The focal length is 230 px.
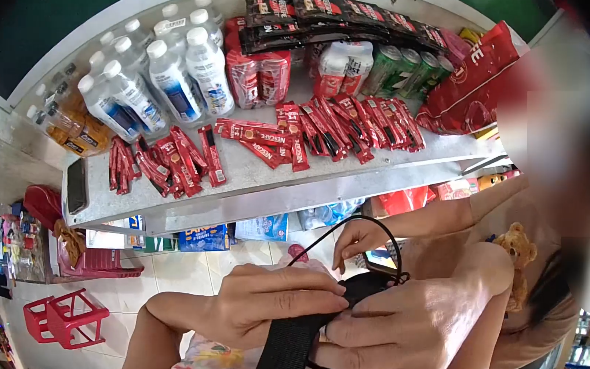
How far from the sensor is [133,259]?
1.190 metres

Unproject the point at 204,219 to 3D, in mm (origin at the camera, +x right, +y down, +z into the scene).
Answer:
(-346, 130, 802)

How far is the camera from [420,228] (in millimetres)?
413

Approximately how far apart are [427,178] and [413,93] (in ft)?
1.856

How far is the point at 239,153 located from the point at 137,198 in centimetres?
24.6

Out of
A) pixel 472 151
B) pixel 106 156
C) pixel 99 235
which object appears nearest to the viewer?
pixel 106 156

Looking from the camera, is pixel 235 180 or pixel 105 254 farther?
pixel 105 254

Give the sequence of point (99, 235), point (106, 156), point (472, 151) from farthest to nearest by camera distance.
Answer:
1. point (99, 235)
2. point (472, 151)
3. point (106, 156)

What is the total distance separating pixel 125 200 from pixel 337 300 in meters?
0.481

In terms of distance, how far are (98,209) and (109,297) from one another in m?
1.502

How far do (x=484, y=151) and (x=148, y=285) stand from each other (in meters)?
1.946

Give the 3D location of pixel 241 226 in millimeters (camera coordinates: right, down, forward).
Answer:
(-275, 217, 1136)

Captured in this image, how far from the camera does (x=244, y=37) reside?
34.1 cm

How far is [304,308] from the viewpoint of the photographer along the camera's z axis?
0.122m

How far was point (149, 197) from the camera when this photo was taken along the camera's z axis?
0.402 metres

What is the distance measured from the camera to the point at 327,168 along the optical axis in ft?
1.485

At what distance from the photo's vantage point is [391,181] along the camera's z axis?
91.4 cm

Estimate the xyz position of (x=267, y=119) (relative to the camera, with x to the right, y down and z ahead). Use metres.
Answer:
(-0.060, -0.144, 0.479)

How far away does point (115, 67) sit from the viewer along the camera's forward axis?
235 mm

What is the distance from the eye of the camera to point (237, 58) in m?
0.340

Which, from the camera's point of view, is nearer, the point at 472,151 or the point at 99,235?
the point at 472,151

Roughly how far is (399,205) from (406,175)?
0.176 metres

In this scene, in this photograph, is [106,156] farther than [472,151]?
No
